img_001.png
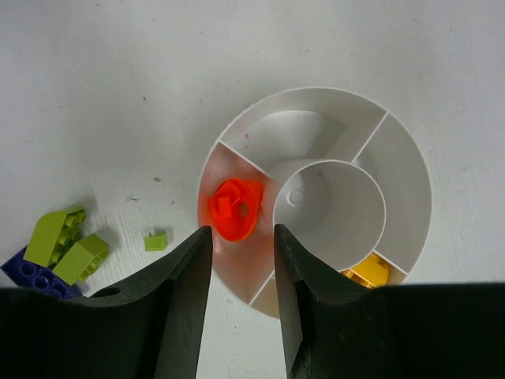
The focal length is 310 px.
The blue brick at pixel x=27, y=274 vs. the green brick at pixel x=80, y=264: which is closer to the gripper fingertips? green brick
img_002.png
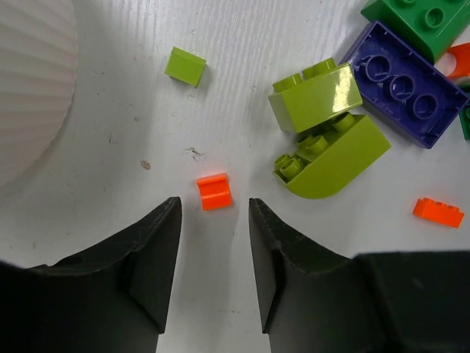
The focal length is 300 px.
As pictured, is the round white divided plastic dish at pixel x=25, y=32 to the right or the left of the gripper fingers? left
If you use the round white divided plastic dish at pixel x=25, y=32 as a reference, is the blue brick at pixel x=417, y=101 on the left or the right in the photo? right
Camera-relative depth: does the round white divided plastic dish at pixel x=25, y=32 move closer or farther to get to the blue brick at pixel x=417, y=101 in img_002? farther
